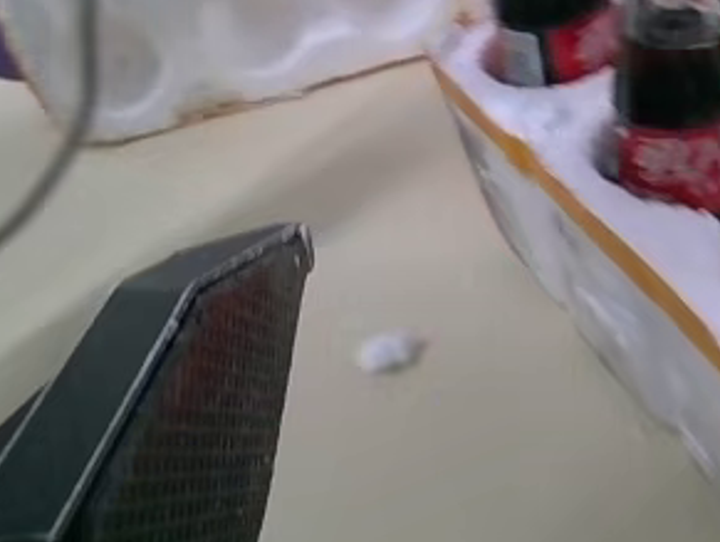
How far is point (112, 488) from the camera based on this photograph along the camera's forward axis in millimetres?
64

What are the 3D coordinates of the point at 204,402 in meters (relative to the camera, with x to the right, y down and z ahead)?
(-0.011, 0.010, 0.077)

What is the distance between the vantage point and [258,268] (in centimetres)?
8.7

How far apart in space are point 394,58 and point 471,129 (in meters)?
0.220

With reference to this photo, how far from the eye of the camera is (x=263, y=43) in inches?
22.88

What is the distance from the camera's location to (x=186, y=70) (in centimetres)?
58.4

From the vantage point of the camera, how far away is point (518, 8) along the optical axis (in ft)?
1.177

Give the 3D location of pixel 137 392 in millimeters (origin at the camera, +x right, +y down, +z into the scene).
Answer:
(-15, 8, 69)

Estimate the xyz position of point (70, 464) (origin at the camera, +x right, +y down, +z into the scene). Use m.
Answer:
(-0.018, 0.012, 0.064)

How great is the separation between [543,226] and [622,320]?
0.186 ft

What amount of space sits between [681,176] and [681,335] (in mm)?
53

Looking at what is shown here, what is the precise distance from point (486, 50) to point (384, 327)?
127 mm

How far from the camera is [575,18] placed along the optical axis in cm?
35.8

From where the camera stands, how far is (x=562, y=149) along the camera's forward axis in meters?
0.332

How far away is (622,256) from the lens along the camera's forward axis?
0.294 m

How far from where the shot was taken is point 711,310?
253mm
